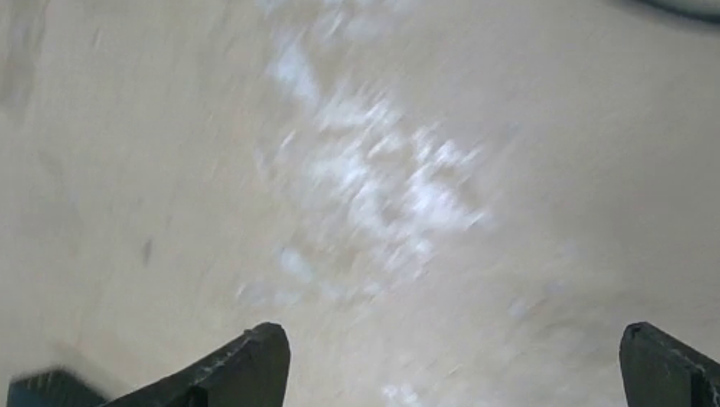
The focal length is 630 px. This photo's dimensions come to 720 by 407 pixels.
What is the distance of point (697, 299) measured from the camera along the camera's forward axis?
0.17 meters

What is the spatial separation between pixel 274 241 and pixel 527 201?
10.3cm

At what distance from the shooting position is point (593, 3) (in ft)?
0.60

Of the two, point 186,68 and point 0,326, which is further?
point 0,326

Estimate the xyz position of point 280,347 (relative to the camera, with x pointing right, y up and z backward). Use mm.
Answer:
(-18, -33, -145)

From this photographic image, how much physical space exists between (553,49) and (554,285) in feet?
0.24

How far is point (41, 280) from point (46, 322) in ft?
0.07

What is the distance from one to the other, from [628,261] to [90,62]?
0.796 ft

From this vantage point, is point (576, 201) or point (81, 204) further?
point (81, 204)

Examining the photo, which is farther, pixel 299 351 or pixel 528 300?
pixel 299 351

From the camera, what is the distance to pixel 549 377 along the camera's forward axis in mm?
195

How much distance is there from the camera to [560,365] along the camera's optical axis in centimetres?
19.3

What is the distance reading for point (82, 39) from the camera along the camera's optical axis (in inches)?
11.85

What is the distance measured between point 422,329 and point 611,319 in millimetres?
67

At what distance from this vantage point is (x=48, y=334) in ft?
1.08

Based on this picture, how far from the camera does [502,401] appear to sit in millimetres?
204

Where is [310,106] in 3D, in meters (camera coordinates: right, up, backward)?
(-0.017, 0.035, -0.239)

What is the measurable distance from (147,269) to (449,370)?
147 millimetres

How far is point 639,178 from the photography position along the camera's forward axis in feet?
0.58

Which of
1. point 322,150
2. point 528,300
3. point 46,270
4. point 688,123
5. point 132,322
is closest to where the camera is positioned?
point 688,123

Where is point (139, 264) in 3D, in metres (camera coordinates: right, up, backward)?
(-0.096, -0.028, -0.293)

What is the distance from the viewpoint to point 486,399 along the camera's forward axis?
0.681 feet

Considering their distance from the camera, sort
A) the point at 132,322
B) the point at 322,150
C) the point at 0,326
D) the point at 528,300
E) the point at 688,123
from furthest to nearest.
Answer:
the point at 0,326 > the point at 132,322 > the point at 322,150 > the point at 528,300 > the point at 688,123
